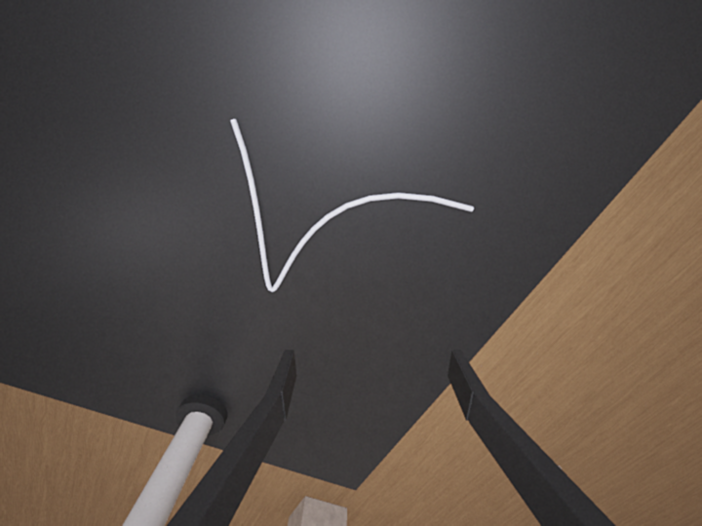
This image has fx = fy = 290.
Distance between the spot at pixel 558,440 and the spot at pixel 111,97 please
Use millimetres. 2535 millimetres
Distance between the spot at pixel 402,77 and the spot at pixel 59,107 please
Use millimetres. 403 millimetres
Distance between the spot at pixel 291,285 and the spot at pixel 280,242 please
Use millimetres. 72 millimetres
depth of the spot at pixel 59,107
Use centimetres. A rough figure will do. 34 centimetres
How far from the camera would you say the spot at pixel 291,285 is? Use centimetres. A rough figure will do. 44 centimetres
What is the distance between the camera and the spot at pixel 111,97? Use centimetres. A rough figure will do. 33 centimetres
